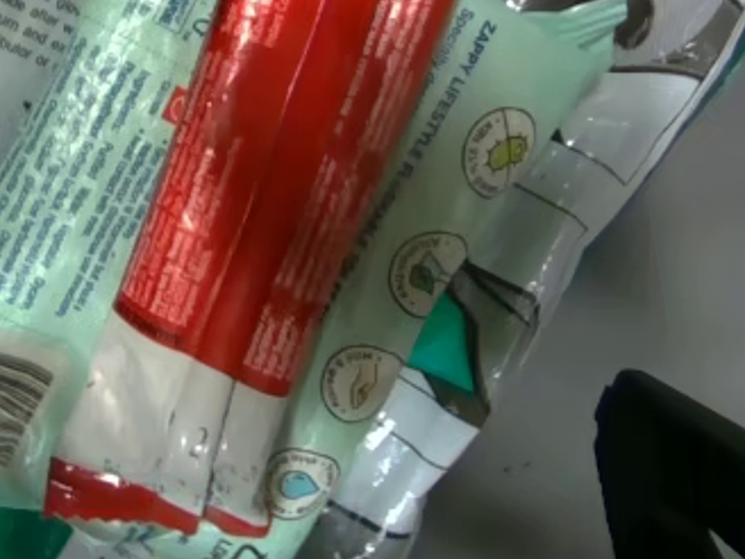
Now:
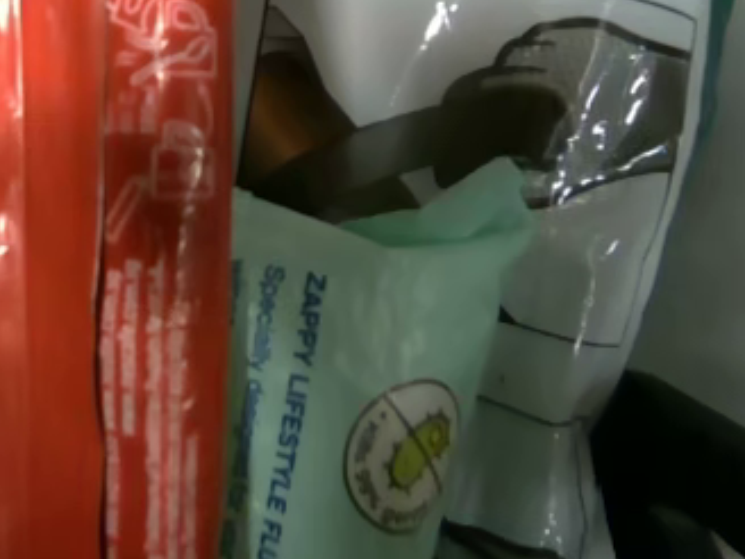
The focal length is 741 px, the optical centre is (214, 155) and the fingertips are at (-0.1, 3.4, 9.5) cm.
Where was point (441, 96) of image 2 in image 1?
out of view
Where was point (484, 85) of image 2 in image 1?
out of view
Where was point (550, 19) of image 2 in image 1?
out of view
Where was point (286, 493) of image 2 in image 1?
[424, 148]
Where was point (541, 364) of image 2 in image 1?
[575, 174]
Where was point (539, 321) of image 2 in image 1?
[584, 146]
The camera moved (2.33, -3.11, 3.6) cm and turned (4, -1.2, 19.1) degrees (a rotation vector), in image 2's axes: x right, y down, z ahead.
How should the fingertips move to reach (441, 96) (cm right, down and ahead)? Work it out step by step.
In image 1: out of view, so can't triangulate
Depth by eye ≈ 8.4 cm
Right of the camera = (x - centre x) · depth / focal length = (441 - 214) · 8.4 / 741 = 2.6 cm
Down from the camera = (y - centre y) · depth / focal length = (96 - 155) · 8.4 / 741 = -0.7 cm
Offset = (right, down, depth) - fingertips = (2.6, -0.7, 8.4) - (-0.1, 3.4, 9.5) = (2.7, -4.1, -1.1) cm
Between the fingers? no
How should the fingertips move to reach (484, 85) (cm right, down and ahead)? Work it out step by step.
In image 1: out of view, so can't triangulate
Depth by eye ≈ 8.2 cm
Right of the camera = (x - centre x) · depth / focal length = (484 - 214) · 8.2 / 741 = 3.0 cm
Down from the camera = (y - centre y) · depth / focal length = (85 - 155) · 8.2 / 741 = -0.8 cm
Offset = (right, down, depth) - fingertips = (3.0, -0.8, 8.2) - (-0.1, 3.4, 9.5) = (3.1, -4.2, -1.3) cm
Between the fingers? no
